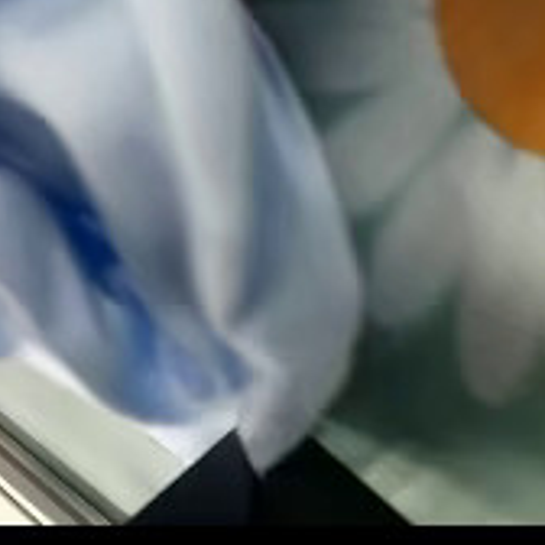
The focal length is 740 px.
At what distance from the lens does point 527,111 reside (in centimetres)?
10.4

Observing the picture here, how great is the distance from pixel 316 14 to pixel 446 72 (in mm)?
25

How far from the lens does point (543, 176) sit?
0.352 ft

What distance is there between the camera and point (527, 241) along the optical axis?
0.375 feet

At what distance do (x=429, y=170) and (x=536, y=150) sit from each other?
0.73 inches

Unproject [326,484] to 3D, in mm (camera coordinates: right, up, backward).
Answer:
(11, -42, -145)

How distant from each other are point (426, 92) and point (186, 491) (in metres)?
0.085

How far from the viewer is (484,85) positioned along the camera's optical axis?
4.19 inches

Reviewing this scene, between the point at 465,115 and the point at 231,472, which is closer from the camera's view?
the point at 465,115

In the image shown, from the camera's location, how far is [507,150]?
109 mm

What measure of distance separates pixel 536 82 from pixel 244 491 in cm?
9.1

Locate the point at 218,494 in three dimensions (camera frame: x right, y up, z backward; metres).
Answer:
(-0.010, -0.043, -0.141)

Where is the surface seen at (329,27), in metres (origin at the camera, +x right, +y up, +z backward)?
(0.009, 0.039, -0.120)

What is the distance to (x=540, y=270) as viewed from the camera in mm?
115

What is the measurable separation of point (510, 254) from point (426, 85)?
2.9 cm

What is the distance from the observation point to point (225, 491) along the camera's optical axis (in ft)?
0.468

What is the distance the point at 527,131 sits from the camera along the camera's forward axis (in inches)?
4.15

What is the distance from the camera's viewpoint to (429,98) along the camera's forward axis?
114mm

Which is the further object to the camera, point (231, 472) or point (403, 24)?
point (231, 472)
